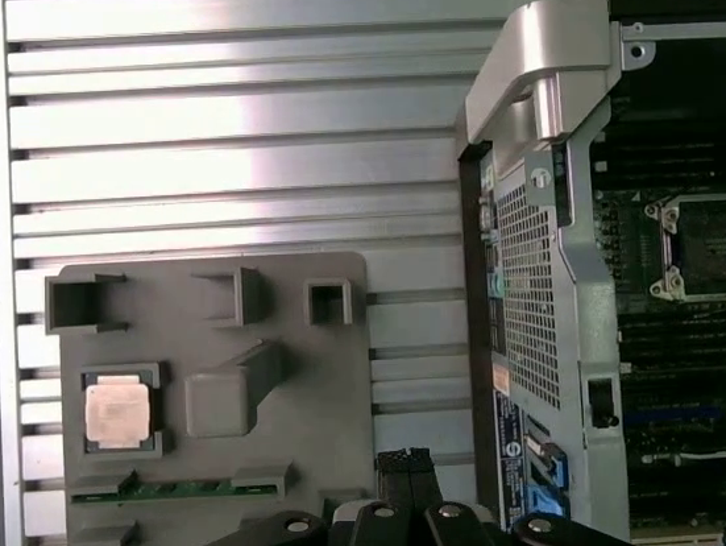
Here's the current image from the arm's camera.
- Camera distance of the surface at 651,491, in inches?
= 14.0
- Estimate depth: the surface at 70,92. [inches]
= 15.2
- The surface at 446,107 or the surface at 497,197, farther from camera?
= surface at 446,107
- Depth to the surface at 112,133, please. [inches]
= 15.1
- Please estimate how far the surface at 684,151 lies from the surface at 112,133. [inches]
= 16.2
